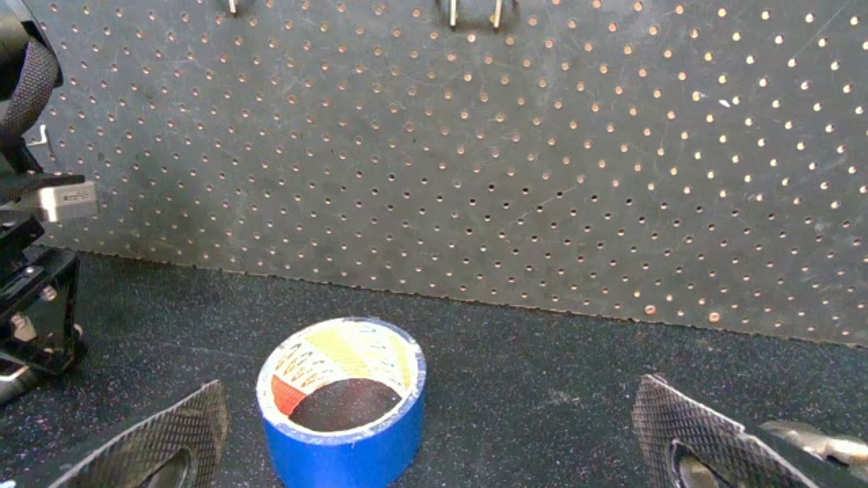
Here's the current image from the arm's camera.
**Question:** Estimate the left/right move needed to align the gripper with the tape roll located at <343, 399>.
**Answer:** 2.4 inches to the left, more or less.

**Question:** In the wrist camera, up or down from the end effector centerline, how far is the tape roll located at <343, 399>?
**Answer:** Estimate: 5.9 inches down.

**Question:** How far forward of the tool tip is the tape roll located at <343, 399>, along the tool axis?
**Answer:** Around 5.2 inches to go.

